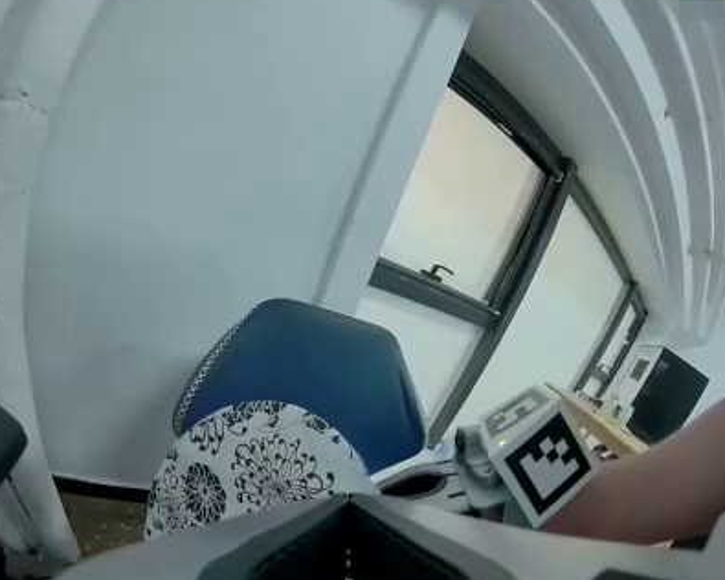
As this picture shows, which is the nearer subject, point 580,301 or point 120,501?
point 120,501

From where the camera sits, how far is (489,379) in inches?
58.53

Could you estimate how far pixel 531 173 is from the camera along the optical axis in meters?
1.211

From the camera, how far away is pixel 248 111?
0.477 meters

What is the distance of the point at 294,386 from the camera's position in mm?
421

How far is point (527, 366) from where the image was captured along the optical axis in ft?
5.340

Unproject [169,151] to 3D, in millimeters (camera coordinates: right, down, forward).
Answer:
(-341, -273, 437)

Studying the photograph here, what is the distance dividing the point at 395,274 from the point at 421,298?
15.8cm

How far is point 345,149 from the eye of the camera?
571mm

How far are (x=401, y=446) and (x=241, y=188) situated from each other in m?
0.601

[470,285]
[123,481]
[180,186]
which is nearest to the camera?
[180,186]

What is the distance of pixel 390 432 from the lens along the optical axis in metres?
0.486

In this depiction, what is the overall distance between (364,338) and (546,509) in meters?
0.390

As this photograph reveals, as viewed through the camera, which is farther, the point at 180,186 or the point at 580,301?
the point at 580,301

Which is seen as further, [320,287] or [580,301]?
[580,301]

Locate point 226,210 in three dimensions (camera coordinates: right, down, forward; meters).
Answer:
(-0.257, -0.164, 0.509)

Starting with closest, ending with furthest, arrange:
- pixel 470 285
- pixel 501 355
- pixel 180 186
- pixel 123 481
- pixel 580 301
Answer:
1. pixel 180 186
2. pixel 123 481
3. pixel 470 285
4. pixel 501 355
5. pixel 580 301

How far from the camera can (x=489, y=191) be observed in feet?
3.777

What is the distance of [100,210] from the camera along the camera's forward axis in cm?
40.2

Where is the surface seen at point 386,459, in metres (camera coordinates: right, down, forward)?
(0.055, 0.346, 0.499)

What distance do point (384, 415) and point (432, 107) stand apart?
67.2 cm

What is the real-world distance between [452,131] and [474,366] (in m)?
1.054

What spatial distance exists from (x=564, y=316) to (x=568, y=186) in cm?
87.6
